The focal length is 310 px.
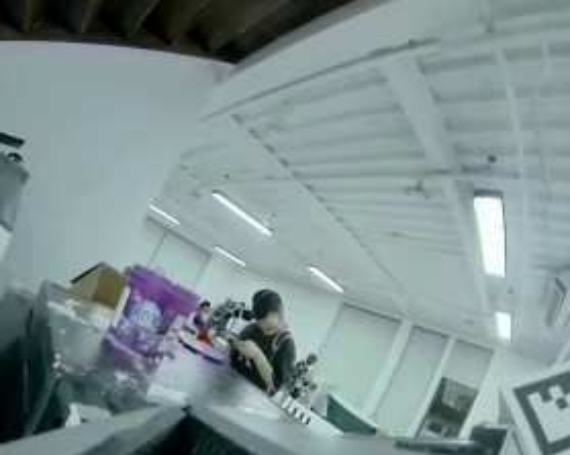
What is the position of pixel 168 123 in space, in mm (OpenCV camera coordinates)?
(-687, -666, 1784)

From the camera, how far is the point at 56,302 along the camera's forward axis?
1.690 feet

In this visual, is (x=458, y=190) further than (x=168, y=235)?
No

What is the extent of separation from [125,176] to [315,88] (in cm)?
146.6

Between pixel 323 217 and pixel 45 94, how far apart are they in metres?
3.315

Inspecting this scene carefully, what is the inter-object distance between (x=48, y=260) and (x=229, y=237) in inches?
165.07

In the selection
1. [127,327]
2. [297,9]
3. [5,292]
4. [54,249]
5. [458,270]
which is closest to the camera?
[127,327]

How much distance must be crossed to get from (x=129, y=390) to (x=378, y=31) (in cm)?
165.5

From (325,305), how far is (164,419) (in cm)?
619.6

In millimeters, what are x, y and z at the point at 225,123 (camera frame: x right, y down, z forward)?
(-539, -1028, 2945)

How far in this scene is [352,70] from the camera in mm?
1633

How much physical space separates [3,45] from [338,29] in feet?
5.445

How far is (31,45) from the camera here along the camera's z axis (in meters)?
1.117

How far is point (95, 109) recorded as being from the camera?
142.5 cm

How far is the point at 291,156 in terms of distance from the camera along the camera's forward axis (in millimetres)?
3161

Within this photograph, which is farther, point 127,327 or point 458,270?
point 458,270

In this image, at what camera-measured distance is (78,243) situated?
4.698 ft

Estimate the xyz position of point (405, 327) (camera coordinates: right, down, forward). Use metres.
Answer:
(2.198, 1.711, 5.483)

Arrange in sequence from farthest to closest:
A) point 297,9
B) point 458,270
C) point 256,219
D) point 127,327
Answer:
point 256,219 > point 458,270 > point 297,9 > point 127,327

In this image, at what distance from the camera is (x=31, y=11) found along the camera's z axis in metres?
0.947

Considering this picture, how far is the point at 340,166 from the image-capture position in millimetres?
3004

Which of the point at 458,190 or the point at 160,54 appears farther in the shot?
the point at 458,190

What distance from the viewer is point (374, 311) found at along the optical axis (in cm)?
573.1
